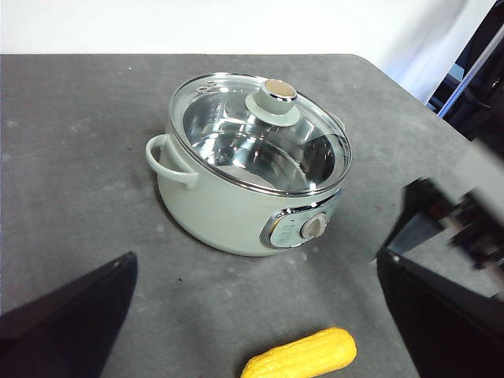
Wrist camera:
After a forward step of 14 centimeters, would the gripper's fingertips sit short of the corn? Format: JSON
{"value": true}
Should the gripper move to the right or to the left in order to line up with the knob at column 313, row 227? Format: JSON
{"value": "right"}
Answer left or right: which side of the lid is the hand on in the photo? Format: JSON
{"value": "left"}
